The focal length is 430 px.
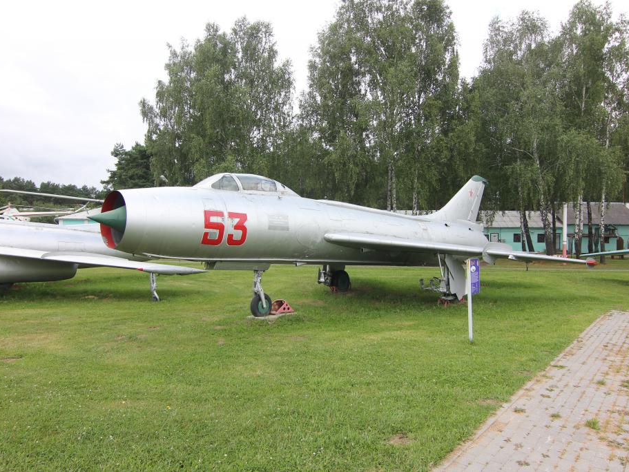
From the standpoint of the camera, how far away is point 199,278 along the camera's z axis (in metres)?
18.0

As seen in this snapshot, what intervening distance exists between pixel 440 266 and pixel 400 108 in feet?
49.7

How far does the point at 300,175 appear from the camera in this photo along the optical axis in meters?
28.8

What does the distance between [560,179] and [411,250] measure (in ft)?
63.8

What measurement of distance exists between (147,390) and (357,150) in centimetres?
2109

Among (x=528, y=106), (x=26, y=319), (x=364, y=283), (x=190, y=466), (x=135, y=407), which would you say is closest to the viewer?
(x=190, y=466)

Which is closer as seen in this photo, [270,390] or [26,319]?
[270,390]

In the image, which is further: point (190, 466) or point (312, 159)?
point (312, 159)

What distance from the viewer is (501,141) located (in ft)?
87.5

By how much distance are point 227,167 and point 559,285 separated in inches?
706

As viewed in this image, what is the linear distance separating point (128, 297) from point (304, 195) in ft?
62.2

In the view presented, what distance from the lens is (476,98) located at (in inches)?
964

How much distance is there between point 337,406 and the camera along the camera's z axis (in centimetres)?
437

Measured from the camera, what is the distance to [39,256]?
12.0 m

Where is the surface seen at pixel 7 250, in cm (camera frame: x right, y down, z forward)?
(-877, 41, 1220)

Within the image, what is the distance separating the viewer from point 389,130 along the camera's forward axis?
78.0ft

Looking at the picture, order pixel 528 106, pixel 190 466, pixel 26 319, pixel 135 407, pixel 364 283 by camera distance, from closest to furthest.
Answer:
pixel 190 466 < pixel 135 407 < pixel 26 319 < pixel 364 283 < pixel 528 106

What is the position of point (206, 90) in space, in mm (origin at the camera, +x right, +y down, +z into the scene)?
(-6686, -8939, 26342)

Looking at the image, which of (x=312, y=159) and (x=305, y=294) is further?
(x=312, y=159)

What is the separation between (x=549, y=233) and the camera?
27.7 metres

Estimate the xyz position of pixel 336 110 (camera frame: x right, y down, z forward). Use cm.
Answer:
(131, -748, 2544)

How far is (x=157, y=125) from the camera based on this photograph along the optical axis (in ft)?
101

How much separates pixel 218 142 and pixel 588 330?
2387 centimetres
